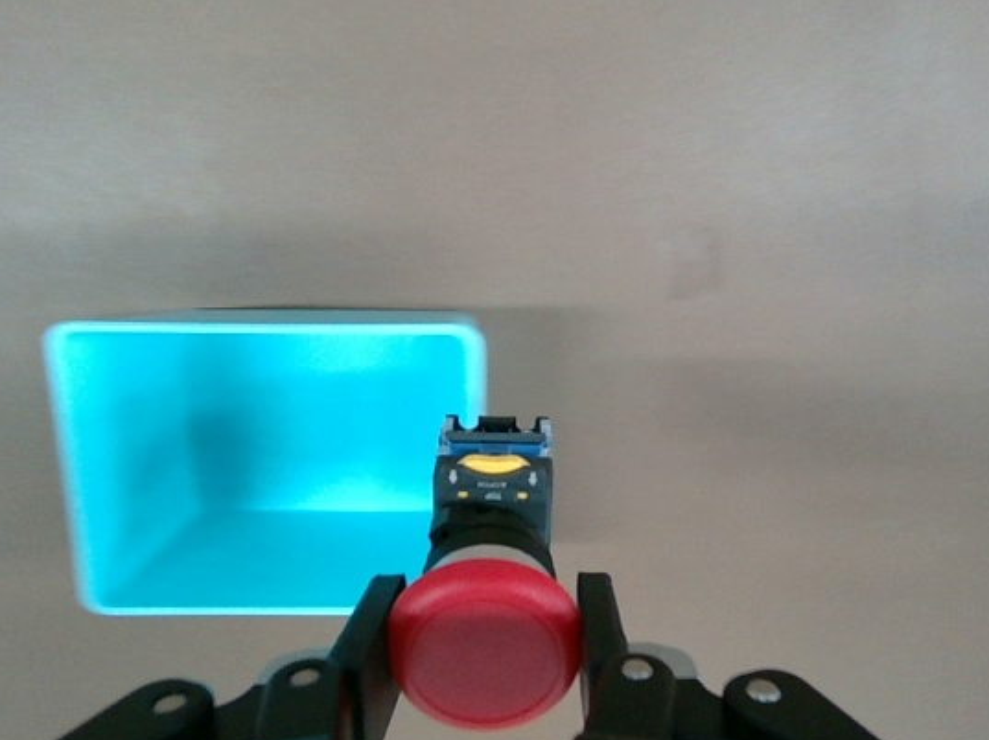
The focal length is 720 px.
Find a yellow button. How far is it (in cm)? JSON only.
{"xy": [487, 464], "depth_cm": 16.4}
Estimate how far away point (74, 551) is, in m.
0.326
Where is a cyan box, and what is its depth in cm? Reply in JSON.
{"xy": [249, 448], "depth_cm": 31.6}
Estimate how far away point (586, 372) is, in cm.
31.2
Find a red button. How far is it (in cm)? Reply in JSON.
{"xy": [483, 632], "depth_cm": 12.9}
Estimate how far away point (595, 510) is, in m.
0.326
